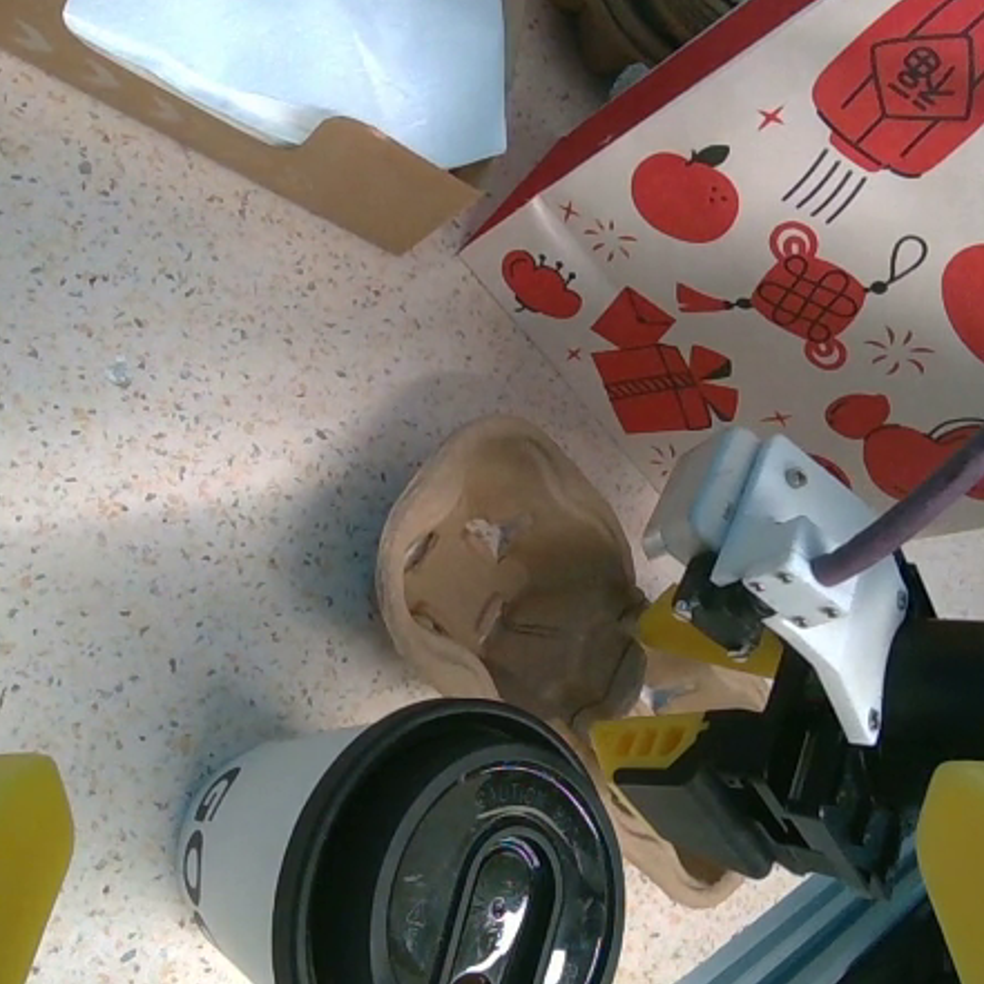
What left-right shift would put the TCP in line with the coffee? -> Left 15 mm
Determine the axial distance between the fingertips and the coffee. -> Around 50 mm
